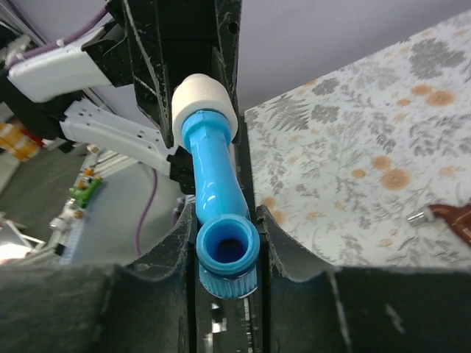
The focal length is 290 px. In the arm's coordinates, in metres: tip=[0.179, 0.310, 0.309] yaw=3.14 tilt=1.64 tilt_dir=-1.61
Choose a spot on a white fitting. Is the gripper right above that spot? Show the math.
White fitting: pixel (200, 92)
Spot straight below the gripper: (230, 211)
Error right in the image ≈ 0.002 m
Error up in the image ≈ 0.056 m
Image right, in the arm's axes = (cos(yaw), sin(yaw)) = (cos(3.14), sin(3.14)) = (-1.000, 0.002)
Image up, in the arm's axes = (-sin(yaw), cos(yaw)) = (-0.002, -1.000)
Move = error right * image right + error up * image up = 0.002 * (-1.000, 0.002) + 0.056 * (-0.002, -1.000) = (-0.002, -0.056) m
Target = tip + move = (0.179, 0.310) + (-0.002, -0.056) = (0.177, 0.254) m
Distance to move = sqrt((-0.002)^2 + (-0.056)^2) = 0.056 m
Lined up (within 0.02 m)? 0.056 >= 0.02, so no
